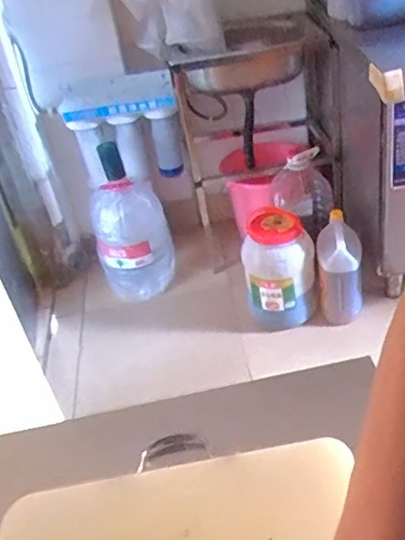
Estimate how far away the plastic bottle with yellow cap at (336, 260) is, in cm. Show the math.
Endpoints: (336, 208), (344, 325)
Actual span ~ 35.6 cm
Apparent span = sqrt((344 - 336)**2 + (325 - 208)**2) = 117 px
Focal length ~ 610 px
Distance from the camera = focal length * actual span / apparent span = 610 * 35.6 / 117 = 185.6 cm
